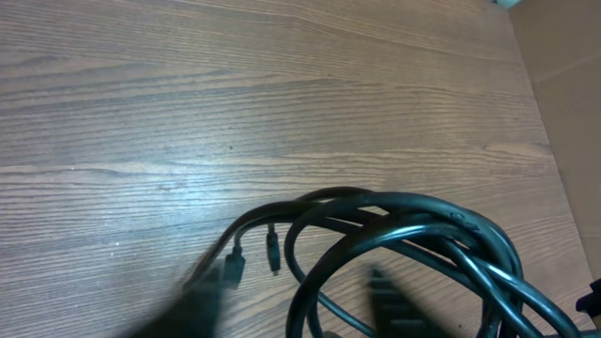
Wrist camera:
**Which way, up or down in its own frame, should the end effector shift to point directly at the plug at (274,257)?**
down

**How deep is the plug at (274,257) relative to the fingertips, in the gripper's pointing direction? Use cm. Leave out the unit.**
21.6

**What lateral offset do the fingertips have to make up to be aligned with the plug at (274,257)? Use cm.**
3.2 left

